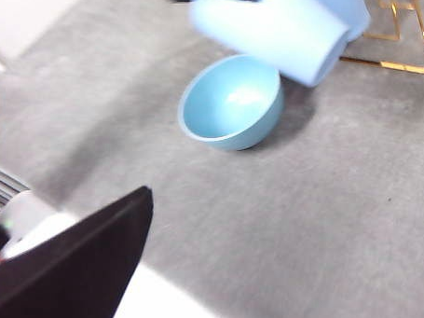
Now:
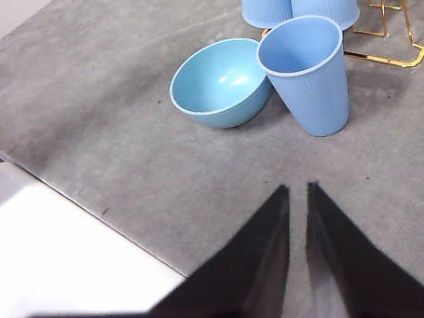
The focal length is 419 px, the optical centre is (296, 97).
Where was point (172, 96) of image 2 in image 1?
[183, 120]
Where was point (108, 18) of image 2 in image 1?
[115, 33]
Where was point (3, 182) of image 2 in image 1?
[27, 212]
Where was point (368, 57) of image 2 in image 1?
[382, 64]
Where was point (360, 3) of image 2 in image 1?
[369, 4]
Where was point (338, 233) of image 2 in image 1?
on the gripper
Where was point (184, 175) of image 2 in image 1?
[200, 201]
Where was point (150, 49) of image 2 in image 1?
[158, 65]
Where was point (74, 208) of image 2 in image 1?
hidden
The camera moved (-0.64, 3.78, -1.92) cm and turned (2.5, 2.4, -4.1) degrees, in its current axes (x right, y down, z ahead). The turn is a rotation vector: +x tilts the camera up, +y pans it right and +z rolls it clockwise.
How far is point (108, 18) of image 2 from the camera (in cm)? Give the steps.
In image 1: (115, 33)
Lens distortion: small
Without the rotation = (115, 33) rotated by (-2.5, -2.4, 4.1) degrees = (100, 37)
Parallax in y = 37 - 18 = 19 px
Pixels from centre = 37 - 97 = -60 px
Depth = (focal length * move down - pixels from centre * move ahead) / parallax = (419 * 3.78 - (-60) * (-1.92)) / 19 = (1583.82 - 115.2) / 19 = 1468.62 / 19 = 77.3 cm
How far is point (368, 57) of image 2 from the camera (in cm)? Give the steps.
In image 1: (382, 64)
Lens distortion: small
Without the rotation = (382, 64) rotated by (-2.5, -2.4, 4.1) degrees = (365, 88)
Parallax in y = 88 - 57 = 31 px
Pixels from centre = 88 - 97 = -9 px
Depth = (focal length * move down - pixels from centre * move ahead) / parallax = (419 * 3.78 - (-9) * (-1.92)) / 31 = (1583.82 - 17.28) / 31 = 1566.54 / 31 = 50.5 cm
